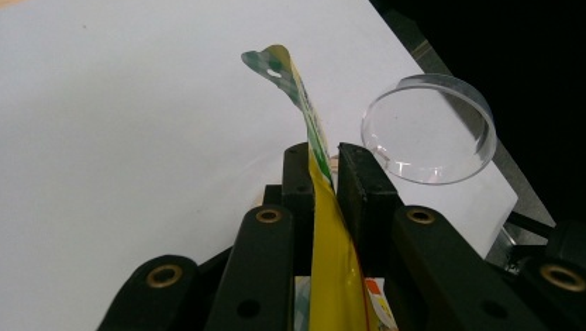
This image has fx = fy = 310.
depth at the surface at (273, 158): 30.7 centimetres
range to the surface at (447, 188): 38.8 centimetres
the surface at (350, 23) z-depth: 38.8 centimetres
distance from camera to the surface at (359, 47): 38.6 centimetres
